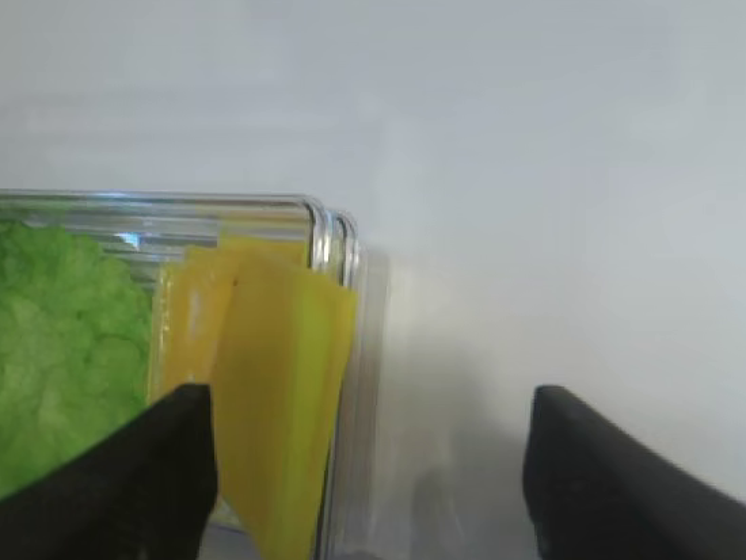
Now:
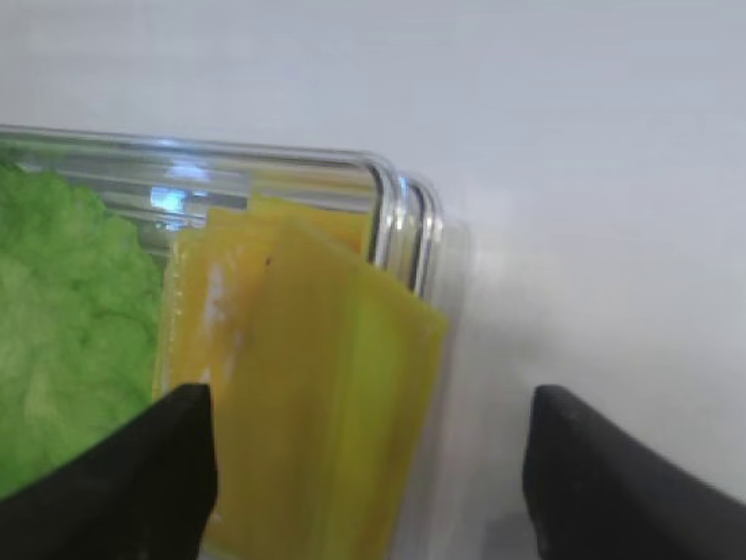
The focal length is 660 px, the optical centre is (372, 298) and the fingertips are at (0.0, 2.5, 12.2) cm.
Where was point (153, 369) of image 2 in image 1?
[147, 377]
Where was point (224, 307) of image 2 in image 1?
[203, 321]
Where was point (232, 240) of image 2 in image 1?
[206, 268]
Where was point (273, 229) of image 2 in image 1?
[237, 257]
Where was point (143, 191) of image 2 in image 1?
[132, 238]
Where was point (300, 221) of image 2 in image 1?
[258, 250]
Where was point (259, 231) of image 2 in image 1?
[227, 259]
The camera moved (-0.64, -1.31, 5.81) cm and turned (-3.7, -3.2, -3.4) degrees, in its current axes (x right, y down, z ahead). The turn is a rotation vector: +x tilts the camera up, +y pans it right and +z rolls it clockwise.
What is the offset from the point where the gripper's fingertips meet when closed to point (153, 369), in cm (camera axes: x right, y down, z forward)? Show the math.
In image 1: (147, 377)
Lens distortion: small
With the camera's turn undone = (147, 377) rotated by (3.7, 3.2, 3.4) degrees = (185, 321)
Parallax in y = 321 - 369 = -48 px
Pixels from centre = 321 - 298 = 23 px
Depth = (focal length × move down - pixels from centre × move ahead) / parallax = (660 × (-1.31) - 23 × 5.81) / (-48) = (-864.6 - 133.63) / (-48) = -998.23 / (-48) = 20.8 cm
Right of the camera = (x - centre x) × depth / focal length = (153 - 372) × 20.8 / 660 = -6.9 cm
Down from the camera = (y - centre y) × depth / focal length = (369 - 298) × 20.8 / 660 = 2.2 cm
From the fingertips = (right, down, depth) - fingertips = (-6.9, 2.2, 20.8) - (0.0, 2.5, 12.2) = (-6.9, -0.3, 8.6) cm
Between the fingers? no
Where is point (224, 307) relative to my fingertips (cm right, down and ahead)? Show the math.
In image 1: (203, 321)
Lens distortion: small
With the camera's turn undone = (203, 321) rotated by (3.7, 3.2, 3.4) degrees = (242, 269)
Parallax in y = 269 - 307 = -38 px
Pixels from centre = 269 - 298 = -29 px
Depth = (focal length × move down - pixels from centre × move ahead) / parallax = (660 × (-1.31) - (-29) × 5.81) / (-38) = (-864.6 - (-168.49)) / (-38) = -696.11 / (-38) = 18.3 cm
Right of the camera = (x - centre x) × depth / focal length = (224 - 372) × 18.3 / 660 = -4.1 cm
Down from the camera = (y - centre y) × depth / focal length = (307 - 298) × 18.3 / 660 = 0.2 cm
From the fingertips = (right, down, depth) - fingertips = (-4.1, 0.2, 18.3) - (0.0, 2.5, 12.2) = (-4.1, -2.3, 6.1) cm
Between the fingers? no
